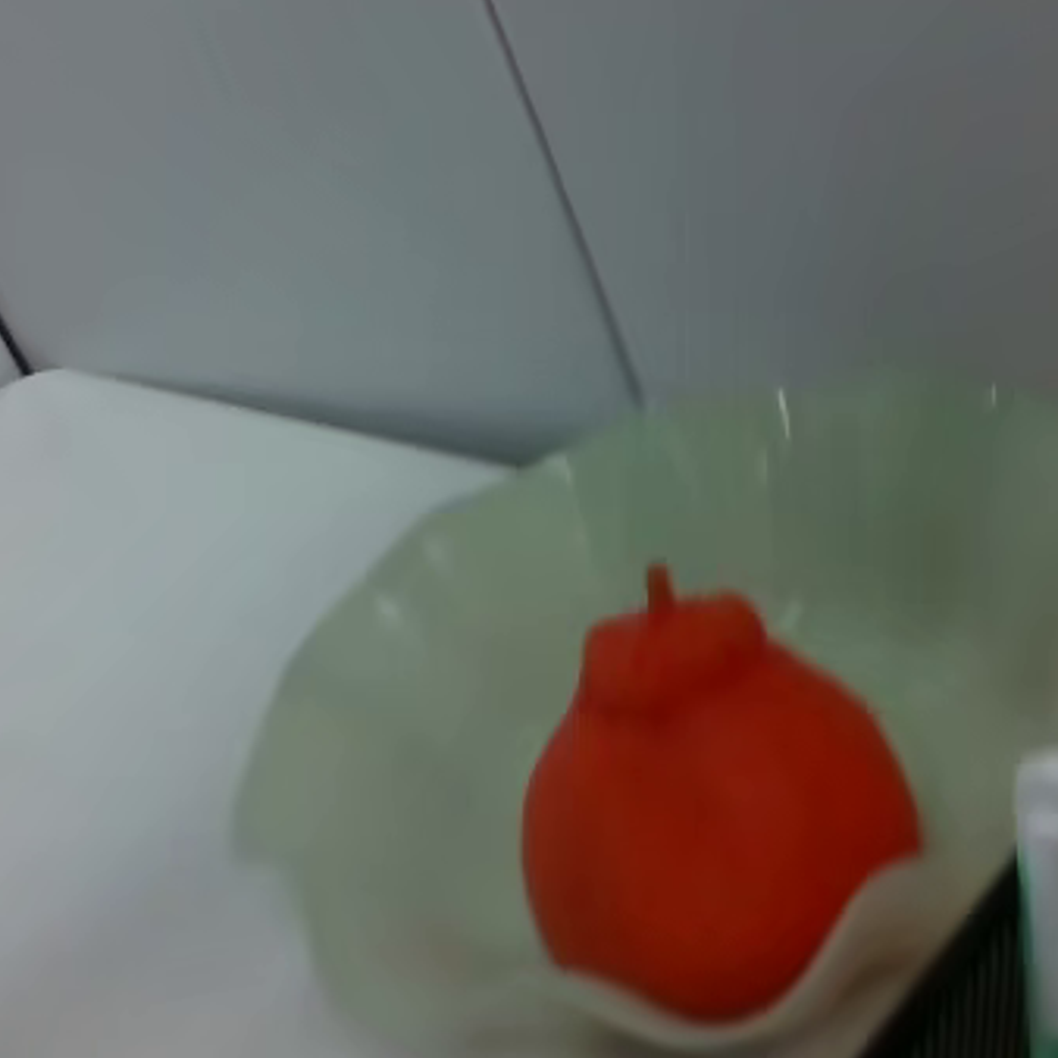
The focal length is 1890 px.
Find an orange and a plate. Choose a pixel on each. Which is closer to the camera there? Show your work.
Orange: at (708, 809), depth ≈ 38.2 cm
Plate: at (352, 749), depth ≈ 46.6 cm
Comparison: 38.2 < 46.6
Closer to the camera: orange
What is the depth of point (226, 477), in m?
0.72
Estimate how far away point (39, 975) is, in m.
0.50
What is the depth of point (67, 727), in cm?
60.0
